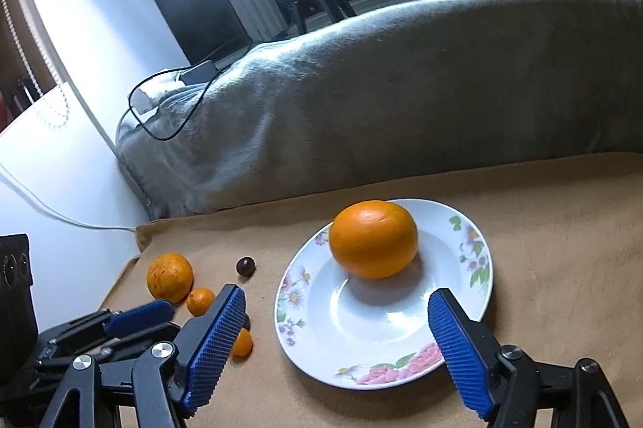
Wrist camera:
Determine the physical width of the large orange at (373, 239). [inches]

2.9 in

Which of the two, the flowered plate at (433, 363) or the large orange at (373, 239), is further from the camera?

the large orange

